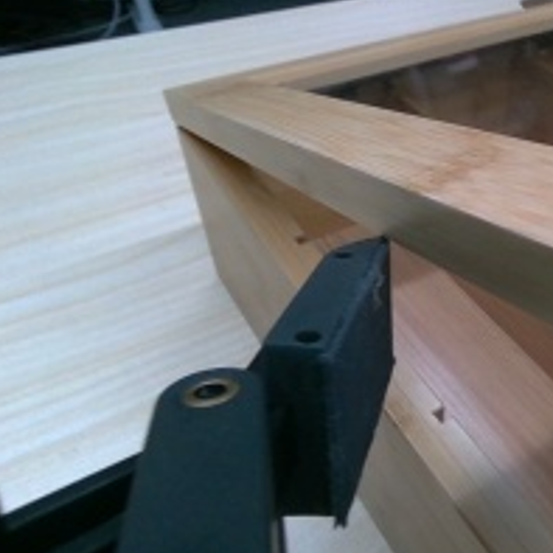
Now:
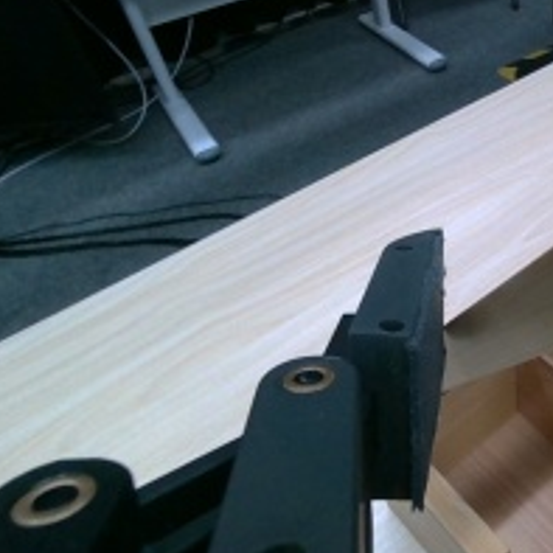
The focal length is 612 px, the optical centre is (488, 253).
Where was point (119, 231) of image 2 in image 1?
hidden
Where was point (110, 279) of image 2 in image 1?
hidden
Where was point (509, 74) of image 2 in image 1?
hidden
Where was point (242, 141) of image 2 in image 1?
hidden
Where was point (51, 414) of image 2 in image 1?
out of view
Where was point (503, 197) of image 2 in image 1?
hidden
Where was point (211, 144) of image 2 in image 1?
hidden
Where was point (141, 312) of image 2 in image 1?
[7, 85]
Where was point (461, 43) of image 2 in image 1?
hidden
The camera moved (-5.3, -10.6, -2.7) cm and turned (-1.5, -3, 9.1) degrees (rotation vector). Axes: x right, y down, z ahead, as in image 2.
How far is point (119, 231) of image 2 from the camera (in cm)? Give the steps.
In image 1: hidden, so can't triangulate
Estimated depth ≈ 148.4 cm
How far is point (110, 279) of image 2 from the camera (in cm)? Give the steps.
In image 1: hidden, so can't triangulate
Estimated depth ≈ 136.1 cm
